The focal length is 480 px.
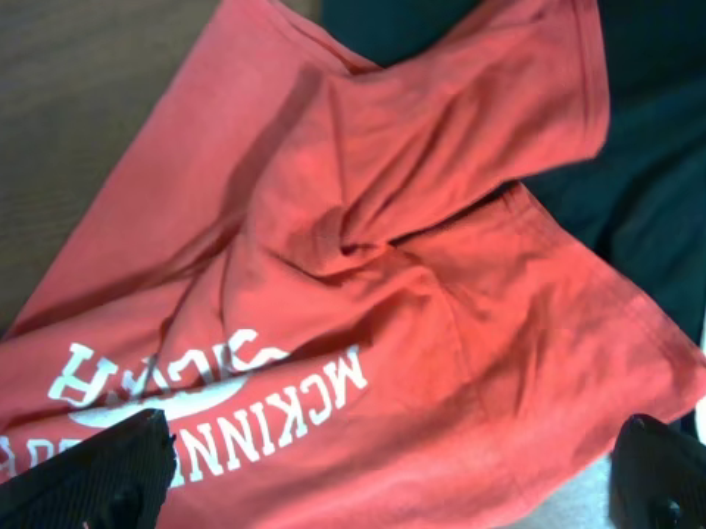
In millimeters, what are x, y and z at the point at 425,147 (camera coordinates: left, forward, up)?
(-49, 314, 78)

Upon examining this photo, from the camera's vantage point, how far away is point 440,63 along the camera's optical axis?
31.2 cm

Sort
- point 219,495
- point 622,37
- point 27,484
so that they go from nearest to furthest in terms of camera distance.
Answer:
point 27,484 < point 622,37 < point 219,495

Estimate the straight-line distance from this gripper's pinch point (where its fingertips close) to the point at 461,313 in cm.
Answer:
23.8

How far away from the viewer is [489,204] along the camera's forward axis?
12.58 inches

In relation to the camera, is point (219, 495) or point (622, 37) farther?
point (219, 495)

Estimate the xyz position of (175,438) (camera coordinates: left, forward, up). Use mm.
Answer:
(125, 351, -124)

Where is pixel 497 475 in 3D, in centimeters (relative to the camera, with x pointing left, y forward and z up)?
(-10.4, 33.4, -15.2)

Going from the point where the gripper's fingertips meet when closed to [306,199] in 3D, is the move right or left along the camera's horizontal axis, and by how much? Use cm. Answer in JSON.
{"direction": "left", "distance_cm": 3.8}

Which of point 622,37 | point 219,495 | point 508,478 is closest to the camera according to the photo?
point 622,37

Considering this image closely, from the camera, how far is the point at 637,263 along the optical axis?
0.30 meters

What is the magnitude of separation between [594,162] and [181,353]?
31.2cm

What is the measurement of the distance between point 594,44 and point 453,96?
0.10m

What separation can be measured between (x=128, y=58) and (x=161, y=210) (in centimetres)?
11.8

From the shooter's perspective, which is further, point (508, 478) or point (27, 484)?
point (508, 478)

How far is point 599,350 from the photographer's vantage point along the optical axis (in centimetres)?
30.6

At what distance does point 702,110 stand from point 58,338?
0.46 m

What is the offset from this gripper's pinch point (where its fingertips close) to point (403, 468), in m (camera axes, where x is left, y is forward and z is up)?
(-0.029, 0.248, -0.113)

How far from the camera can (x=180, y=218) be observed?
36.4cm

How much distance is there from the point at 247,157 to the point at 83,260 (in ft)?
0.48

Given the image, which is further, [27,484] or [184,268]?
[184,268]

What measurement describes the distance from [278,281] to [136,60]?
207 millimetres

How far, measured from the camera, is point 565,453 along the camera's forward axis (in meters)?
0.32

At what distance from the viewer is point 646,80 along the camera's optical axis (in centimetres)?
29.5

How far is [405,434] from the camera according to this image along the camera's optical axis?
0.34 m

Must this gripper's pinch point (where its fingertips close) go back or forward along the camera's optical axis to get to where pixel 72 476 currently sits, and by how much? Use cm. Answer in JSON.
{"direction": "back", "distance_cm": 2.4}

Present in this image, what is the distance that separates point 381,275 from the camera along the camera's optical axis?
0.32m
